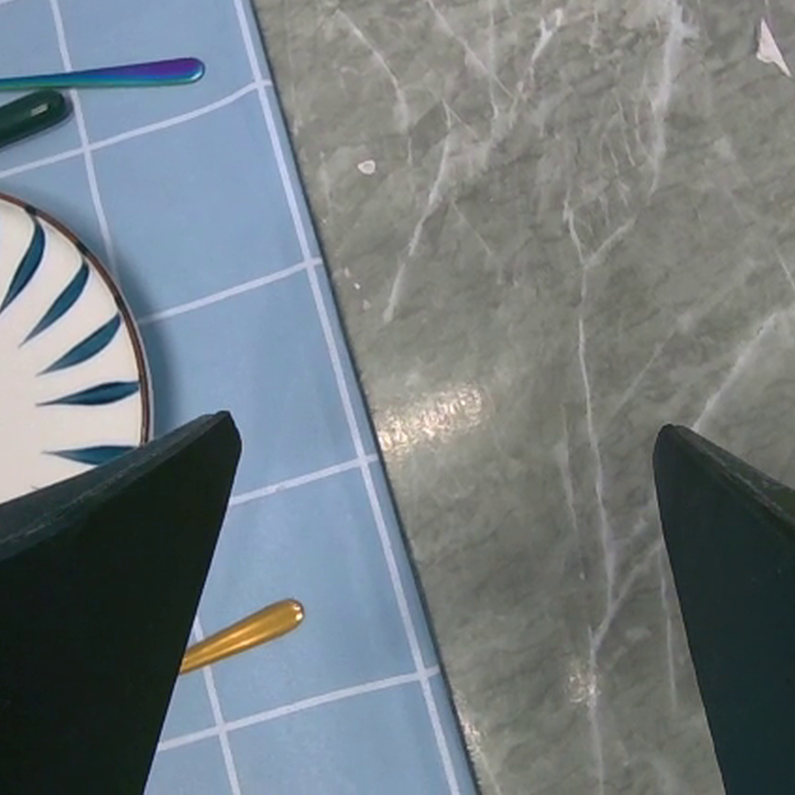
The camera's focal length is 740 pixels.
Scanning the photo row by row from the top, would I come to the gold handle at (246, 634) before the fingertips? No.
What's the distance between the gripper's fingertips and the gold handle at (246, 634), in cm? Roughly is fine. About 18 centimeters.
